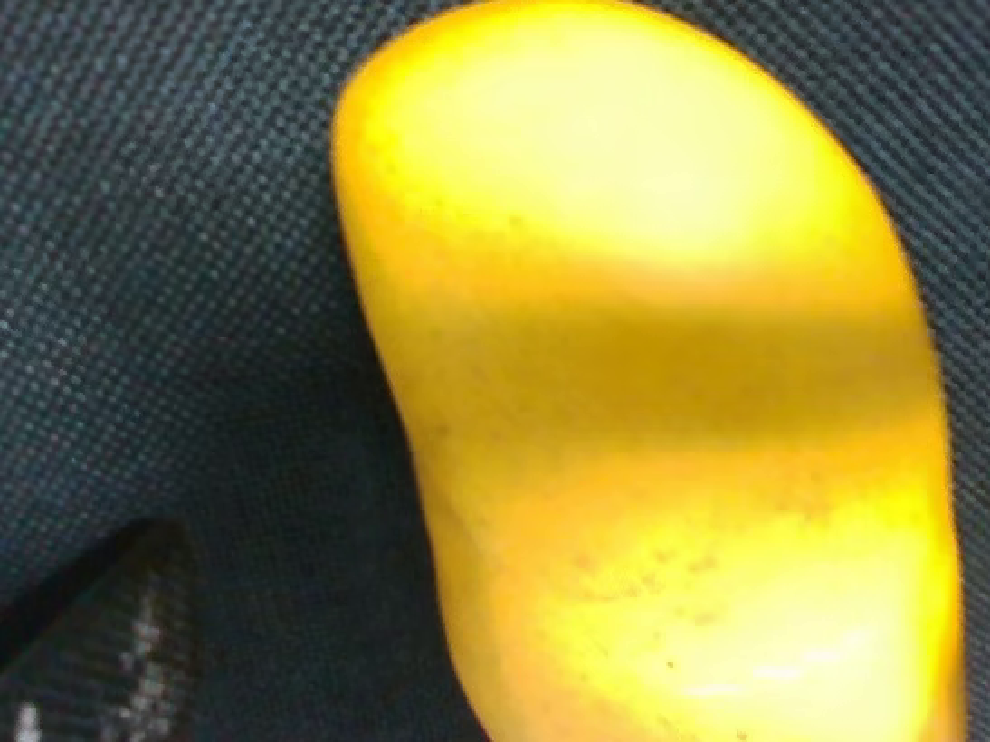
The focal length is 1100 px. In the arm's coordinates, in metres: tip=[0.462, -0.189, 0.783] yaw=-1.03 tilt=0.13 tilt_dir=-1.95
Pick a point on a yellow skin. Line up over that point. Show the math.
Yellow skin: pixel (641, 303)
Going straight down, the gripper lands at: (605, 584)
Error right in the picture ≈ 0.002 m
Error up in the picture ≈ 0.036 m
Picture right, in the arm's axes = (cos(yaw), sin(yaw)) = (cos(-1.03), sin(-1.03)) = (0.515, -0.857)
Picture up, in the arm's axes = (-sin(yaw), cos(yaw)) = (0.857, 0.515)
Move = error right * picture right + error up * picture up = 0.002 * (0.515, -0.857) + 0.036 * (0.857, 0.515) = (0.032, 0.017) m
New position = tip + move = (0.462, -0.189) + (0.032, 0.017) = (0.494, -0.172) m
Distance to move = sqrt(0.032^2 + 0.017^2) = 0.036 m
Lined up to begin with (within 0.02 m)? 0.036 >= 0.02, so no
